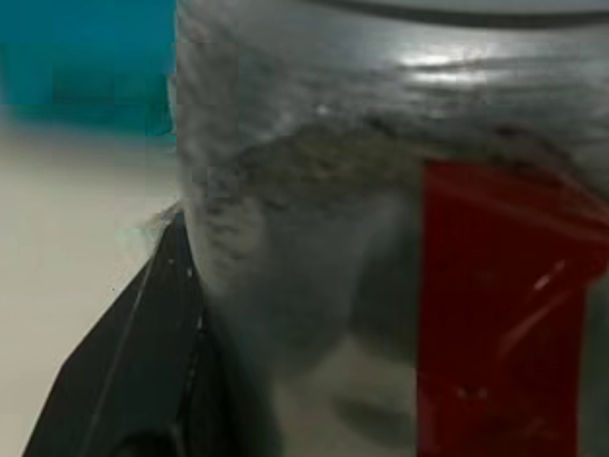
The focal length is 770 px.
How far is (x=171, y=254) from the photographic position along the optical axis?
2.94 inches

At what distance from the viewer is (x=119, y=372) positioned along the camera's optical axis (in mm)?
65

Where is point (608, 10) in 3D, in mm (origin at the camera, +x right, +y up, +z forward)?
(22, 16, 52)

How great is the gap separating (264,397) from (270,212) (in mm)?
18

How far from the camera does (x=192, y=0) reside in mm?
61

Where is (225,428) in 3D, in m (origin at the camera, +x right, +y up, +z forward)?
(-0.007, -0.018, 0.071)

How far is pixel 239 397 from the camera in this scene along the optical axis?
0.069 metres

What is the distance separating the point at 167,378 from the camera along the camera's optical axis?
0.208 feet

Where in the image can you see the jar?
(509, 235)

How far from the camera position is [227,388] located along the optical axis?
2.74 inches

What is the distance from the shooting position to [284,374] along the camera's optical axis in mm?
62

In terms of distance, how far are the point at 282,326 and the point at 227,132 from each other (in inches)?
0.61

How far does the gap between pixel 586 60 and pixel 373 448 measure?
0.112 feet

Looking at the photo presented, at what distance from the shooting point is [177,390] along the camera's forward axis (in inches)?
2.46
